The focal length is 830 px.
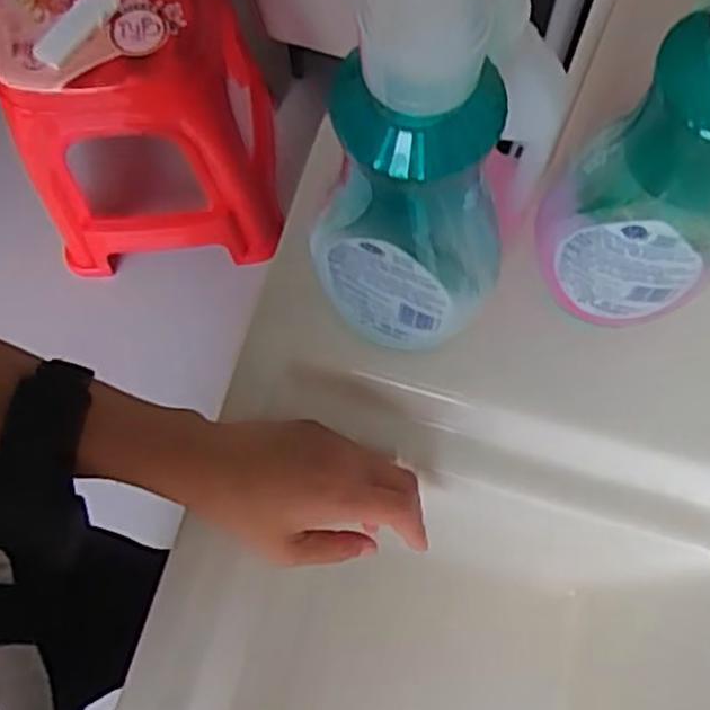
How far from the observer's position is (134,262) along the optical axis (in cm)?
171.7

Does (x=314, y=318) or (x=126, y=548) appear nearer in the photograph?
(x=314, y=318)

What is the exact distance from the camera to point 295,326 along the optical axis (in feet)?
1.673

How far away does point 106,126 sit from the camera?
109.6cm

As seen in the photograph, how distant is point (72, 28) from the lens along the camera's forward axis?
1076mm

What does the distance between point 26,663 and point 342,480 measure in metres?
0.243

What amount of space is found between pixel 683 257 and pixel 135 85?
85.4 cm

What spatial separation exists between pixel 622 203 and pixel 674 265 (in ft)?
0.164

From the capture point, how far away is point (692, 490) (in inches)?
18.81

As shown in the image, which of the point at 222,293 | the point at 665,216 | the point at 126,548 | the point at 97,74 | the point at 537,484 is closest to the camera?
the point at 665,216

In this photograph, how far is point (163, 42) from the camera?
1.051m

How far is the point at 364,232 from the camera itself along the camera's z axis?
374mm

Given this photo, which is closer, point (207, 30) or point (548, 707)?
point (548, 707)

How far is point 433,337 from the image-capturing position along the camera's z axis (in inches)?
18.00

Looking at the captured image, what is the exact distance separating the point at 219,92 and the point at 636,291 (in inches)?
39.21

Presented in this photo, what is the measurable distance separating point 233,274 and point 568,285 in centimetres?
127.9

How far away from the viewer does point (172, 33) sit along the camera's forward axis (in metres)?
1.067

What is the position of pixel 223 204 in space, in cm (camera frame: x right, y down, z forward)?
(-21.3, -24.8, 135.1)

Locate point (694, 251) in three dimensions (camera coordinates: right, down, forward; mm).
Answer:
(165, -51, 394)

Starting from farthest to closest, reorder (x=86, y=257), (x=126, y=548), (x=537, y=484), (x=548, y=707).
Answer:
1. (x=86, y=257)
2. (x=126, y=548)
3. (x=548, y=707)
4. (x=537, y=484)

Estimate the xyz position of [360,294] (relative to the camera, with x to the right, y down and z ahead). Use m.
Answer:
(0.003, -0.033, 0.450)

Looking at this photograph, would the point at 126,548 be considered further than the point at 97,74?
No

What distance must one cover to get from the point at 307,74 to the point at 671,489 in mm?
1261
